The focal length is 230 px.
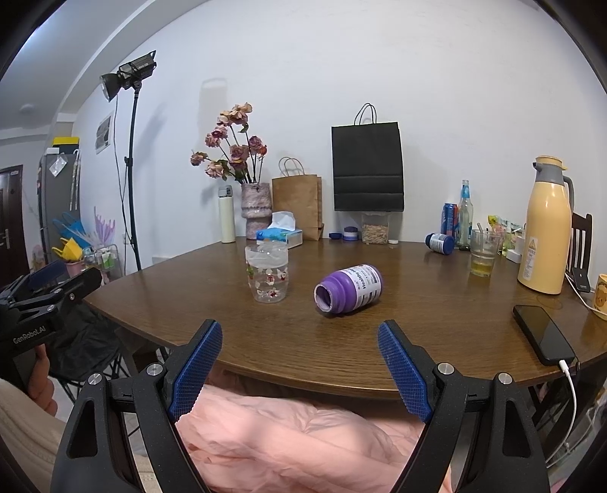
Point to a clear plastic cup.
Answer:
(267, 273)

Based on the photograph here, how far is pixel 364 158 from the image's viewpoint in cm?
73.1

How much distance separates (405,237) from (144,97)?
6.244 feet

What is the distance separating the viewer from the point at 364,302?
32.8cm

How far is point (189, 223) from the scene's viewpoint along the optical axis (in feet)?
3.903

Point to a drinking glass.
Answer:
(481, 254)

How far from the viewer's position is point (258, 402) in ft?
0.815

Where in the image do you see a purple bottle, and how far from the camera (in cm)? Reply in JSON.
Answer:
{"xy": [349, 290], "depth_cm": 30.9}

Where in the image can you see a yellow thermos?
(546,231)

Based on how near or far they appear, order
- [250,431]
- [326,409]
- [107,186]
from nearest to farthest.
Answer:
[250,431] < [326,409] < [107,186]

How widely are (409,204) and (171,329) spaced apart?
0.881m

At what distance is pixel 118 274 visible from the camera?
1.558m

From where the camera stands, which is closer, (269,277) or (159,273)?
(269,277)

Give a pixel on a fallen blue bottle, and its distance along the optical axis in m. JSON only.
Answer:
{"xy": [440, 242], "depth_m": 0.637}

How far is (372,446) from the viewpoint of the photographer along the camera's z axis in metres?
0.162

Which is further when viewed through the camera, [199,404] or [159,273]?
[159,273]

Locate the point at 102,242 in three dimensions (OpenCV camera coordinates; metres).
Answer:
(-1.838, -0.139, 1.589)

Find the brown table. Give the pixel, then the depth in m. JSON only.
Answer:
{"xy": [436, 333], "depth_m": 0.258}

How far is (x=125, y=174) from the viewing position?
1.310 metres

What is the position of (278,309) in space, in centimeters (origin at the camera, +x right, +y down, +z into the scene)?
(-3.4, 8.1, 35.6)

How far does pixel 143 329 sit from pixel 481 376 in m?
0.439

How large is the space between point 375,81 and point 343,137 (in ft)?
1.138

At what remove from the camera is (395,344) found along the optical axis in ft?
0.295
